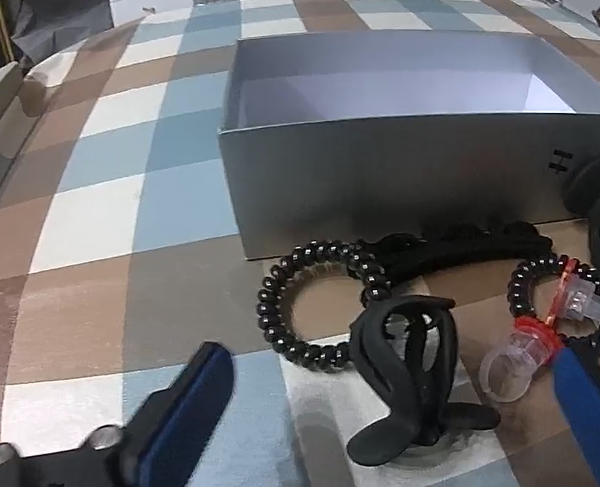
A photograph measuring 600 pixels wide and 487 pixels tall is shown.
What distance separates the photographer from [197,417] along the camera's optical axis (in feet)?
0.288

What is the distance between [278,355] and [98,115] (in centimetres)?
25.4

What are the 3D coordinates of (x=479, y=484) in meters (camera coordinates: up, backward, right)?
(-0.079, -0.113, 0.054)

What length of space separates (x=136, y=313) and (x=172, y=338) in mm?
22

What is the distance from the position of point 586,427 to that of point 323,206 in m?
0.117

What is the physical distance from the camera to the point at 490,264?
0.175 metres

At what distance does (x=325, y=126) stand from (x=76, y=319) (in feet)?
0.447

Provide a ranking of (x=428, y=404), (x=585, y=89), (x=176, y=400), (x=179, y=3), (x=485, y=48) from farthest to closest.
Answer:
(x=179, y=3) → (x=485, y=48) → (x=585, y=89) → (x=428, y=404) → (x=176, y=400)

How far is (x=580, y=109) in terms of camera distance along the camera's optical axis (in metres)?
0.192

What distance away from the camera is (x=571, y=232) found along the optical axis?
184mm

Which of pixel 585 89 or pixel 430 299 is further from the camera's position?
pixel 585 89

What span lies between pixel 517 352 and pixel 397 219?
0.236ft

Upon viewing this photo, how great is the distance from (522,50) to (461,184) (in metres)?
0.129

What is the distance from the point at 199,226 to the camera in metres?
0.205

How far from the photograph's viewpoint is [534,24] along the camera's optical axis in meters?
0.416

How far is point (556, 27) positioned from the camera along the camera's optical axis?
417 millimetres

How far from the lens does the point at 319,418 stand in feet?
0.449

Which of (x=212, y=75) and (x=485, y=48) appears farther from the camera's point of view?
(x=212, y=75)

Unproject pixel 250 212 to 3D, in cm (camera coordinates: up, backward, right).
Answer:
(1.2, -16.3, -1.9)

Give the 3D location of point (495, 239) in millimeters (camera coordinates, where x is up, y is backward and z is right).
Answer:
(2, -171, 84)

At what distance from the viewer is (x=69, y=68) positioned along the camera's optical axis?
0.382 m

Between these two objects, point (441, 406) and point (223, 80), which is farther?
point (223, 80)

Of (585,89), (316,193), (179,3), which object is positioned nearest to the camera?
(316,193)
